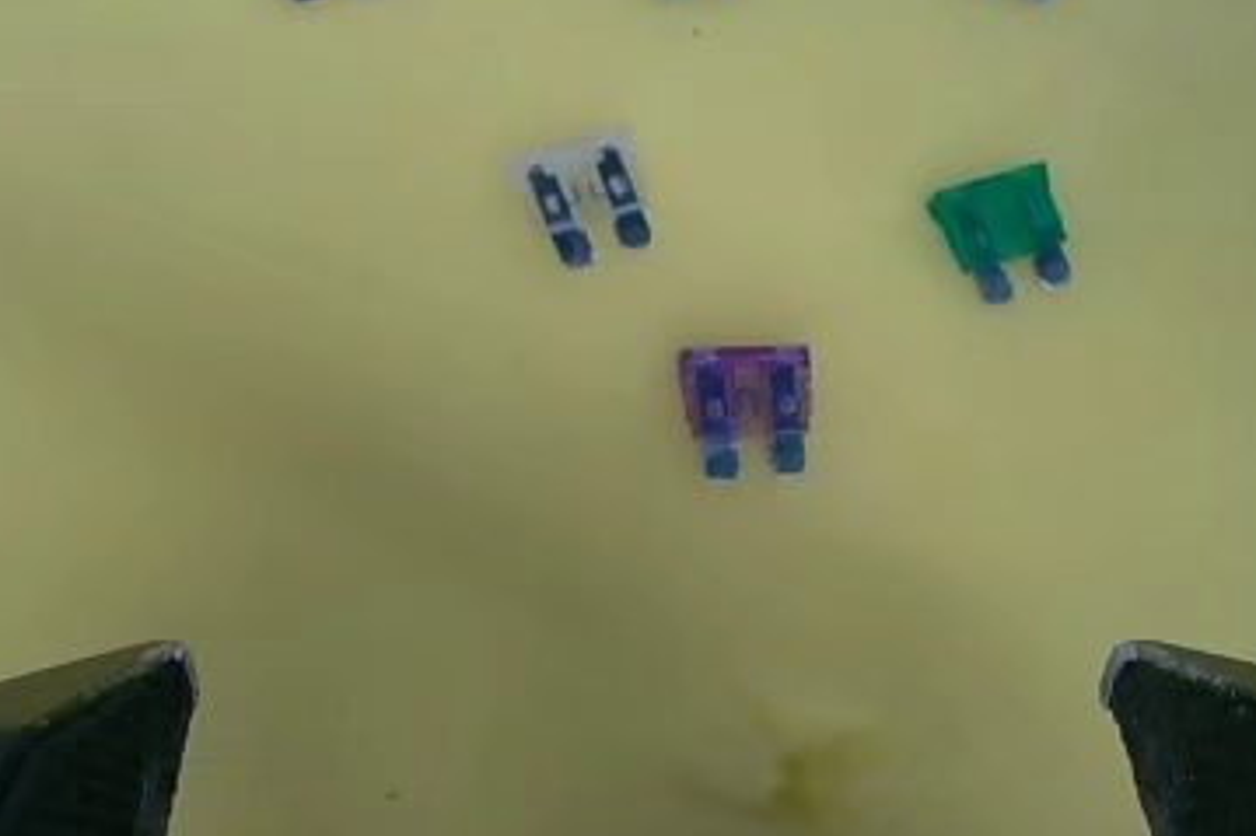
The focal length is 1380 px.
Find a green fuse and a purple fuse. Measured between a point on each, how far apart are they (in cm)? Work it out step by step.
Green fuse: at (995, 218), depth ≈ 20.4 cm
Purple fuse: at (739, 390), depth ≈ 19.5 cm
Offset across the image ≈ 4.8 cm
Depth offset = 20.4 - 19.5 = 0.9 cm
Straight-line distance = √(offset across the image² + depth offset²) = √(4.8² + 0.9²) = 4.9 cm
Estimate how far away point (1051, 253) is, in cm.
20.4
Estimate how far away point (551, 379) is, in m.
0.195
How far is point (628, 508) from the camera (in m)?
0.190
